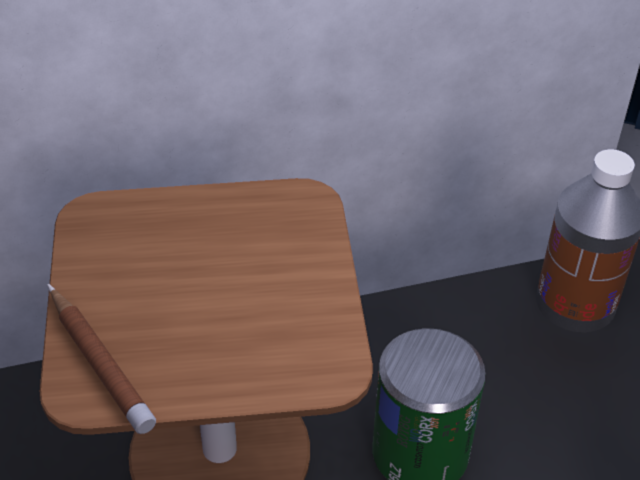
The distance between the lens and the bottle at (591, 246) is 83cm.
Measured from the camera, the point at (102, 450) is 82cm away.
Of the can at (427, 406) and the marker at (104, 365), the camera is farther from the can.
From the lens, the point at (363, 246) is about 138cm away.
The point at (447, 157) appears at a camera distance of 131cm.
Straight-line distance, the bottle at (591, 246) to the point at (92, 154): 57cm.
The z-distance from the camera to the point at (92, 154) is 116cm.
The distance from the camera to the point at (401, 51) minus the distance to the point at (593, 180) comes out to 35cm.
